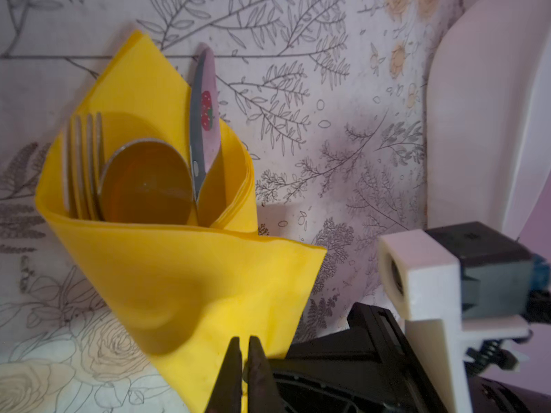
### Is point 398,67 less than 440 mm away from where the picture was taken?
Yes

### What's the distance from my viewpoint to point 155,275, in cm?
7.9 cm from the camera.

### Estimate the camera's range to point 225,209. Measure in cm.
Roughly 10.1 cm.

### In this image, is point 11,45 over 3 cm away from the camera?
Yes

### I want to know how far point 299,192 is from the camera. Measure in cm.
Its depth is about 15.1 cm.

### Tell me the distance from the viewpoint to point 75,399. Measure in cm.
It's about 8.9 cm away.

